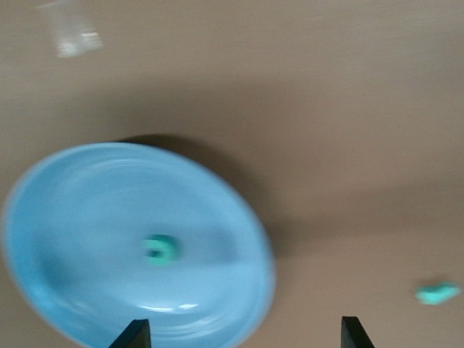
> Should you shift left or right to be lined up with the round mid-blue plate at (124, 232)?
left
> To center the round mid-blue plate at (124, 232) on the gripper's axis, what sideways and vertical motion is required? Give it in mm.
left: 103 mm and up: 31 mm
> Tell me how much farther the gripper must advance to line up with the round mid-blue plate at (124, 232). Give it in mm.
~92 mm
